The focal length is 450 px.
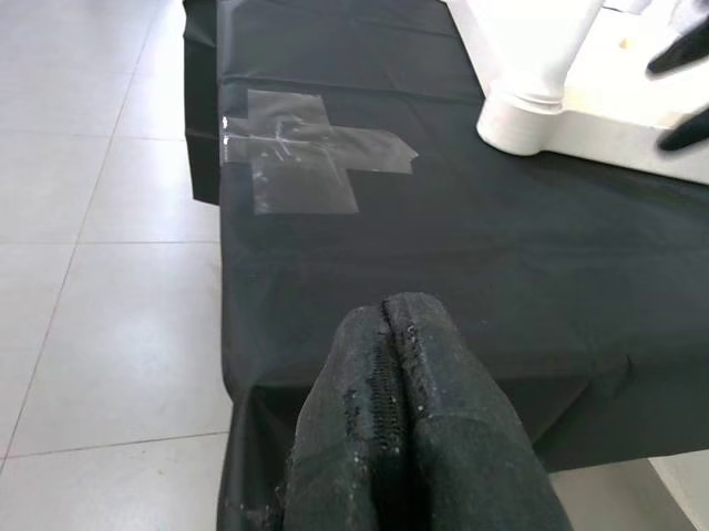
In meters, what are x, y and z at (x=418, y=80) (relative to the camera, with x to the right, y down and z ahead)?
(0.055, -0.190, 0.423)

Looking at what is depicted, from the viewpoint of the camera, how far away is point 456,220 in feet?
0.943

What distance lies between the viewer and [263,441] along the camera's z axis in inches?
7.40

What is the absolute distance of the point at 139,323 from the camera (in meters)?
0.974

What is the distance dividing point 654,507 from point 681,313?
83.2 cm

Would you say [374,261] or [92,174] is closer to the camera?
[374,261]

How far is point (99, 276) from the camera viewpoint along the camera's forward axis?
3.439ft

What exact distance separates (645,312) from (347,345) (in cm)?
24.9

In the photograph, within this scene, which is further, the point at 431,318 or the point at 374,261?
the point at 374,261

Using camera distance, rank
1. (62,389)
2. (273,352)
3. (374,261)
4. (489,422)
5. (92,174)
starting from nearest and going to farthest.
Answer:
1. (489,422)
2. (273,352)
3. (374,261)
4. (62,389)
5. (92,174)

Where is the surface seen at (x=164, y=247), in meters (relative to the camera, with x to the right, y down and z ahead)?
(-0.496, -0.088, 1.145)

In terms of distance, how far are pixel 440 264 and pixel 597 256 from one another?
0.366 feet

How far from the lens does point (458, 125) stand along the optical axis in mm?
372

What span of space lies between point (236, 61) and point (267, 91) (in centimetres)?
5.3

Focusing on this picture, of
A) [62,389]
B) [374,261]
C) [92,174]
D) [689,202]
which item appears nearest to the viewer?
[374,261]

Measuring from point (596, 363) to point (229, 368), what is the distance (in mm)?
181

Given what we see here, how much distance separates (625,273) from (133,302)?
99.5cm

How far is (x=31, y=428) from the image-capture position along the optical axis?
0.783 metres

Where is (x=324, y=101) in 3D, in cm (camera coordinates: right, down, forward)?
(-2.9, -14.6, 36.4)

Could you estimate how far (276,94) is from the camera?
1.171 feet

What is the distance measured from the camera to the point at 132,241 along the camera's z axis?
114.0cm

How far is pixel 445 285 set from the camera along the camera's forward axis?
24.6 cm

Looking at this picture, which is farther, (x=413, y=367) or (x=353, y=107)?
(x=353, y=107)
